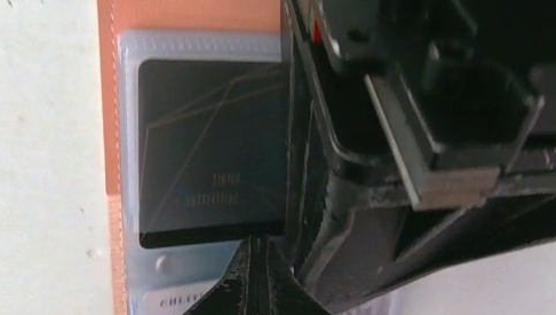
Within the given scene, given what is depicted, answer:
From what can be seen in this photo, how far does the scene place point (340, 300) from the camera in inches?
5.12

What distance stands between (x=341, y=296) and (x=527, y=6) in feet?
0.281

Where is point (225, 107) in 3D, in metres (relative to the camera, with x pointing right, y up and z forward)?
(-0.013, 0.013, 0.127)

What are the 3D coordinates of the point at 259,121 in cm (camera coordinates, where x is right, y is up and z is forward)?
(-0.5, 0.9, 13.2)

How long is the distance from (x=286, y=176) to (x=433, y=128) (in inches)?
3.44

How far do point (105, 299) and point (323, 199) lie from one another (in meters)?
0.093

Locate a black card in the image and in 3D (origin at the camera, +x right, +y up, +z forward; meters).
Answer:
(208, 147), at (-0.018, 0.003, 0.129)

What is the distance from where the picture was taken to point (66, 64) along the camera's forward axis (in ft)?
0.402

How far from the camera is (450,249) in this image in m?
0.116

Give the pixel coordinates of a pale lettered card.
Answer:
[168,301]

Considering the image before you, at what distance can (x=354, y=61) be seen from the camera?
2.63 inches

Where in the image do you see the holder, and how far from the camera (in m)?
[111,91], 0.127 m

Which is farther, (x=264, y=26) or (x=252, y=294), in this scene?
(x=264, y=26)

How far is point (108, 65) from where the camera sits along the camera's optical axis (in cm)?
12.4

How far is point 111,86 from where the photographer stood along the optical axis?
4.97 inches

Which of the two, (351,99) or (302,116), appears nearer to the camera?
(351,99)

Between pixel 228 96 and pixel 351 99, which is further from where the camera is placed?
pixel 228 96

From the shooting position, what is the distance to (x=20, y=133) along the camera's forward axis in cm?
12.3

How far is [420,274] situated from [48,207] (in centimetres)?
10.0

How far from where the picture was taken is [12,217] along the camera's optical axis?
0.129 m
